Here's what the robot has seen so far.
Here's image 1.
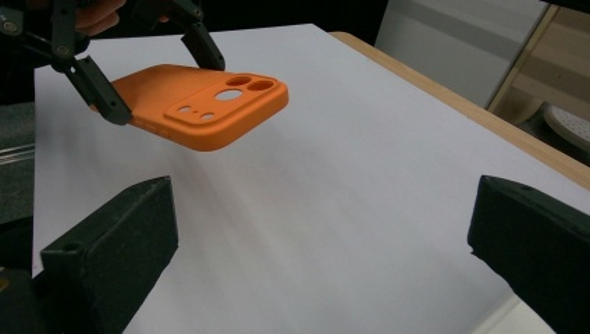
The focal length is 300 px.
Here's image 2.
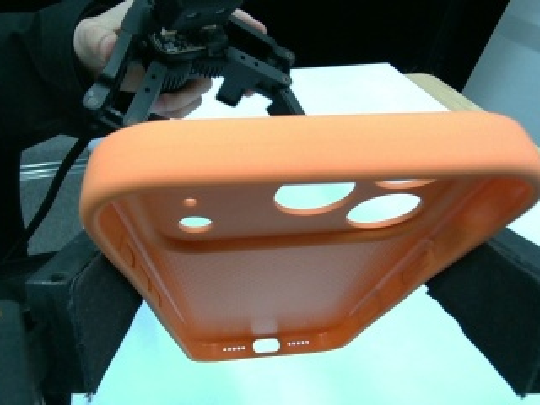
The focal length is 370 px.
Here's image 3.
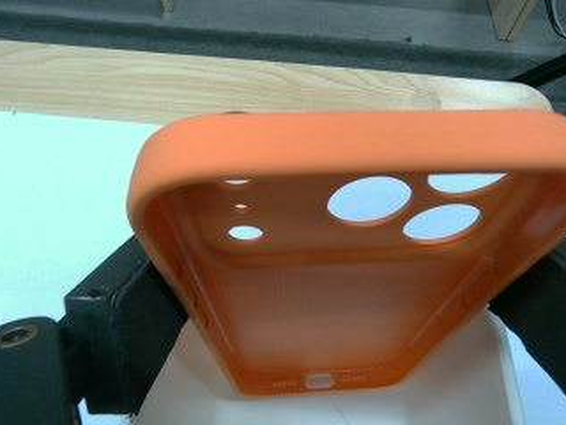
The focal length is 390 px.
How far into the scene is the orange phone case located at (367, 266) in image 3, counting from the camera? 3.2 inches.
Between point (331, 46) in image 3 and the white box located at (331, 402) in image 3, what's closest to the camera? The white box located at (331, 402) in image 3.
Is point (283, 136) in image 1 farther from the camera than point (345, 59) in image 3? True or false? False.
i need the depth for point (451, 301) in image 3 3.7 inches.
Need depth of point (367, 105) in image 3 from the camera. 11.7 inches.
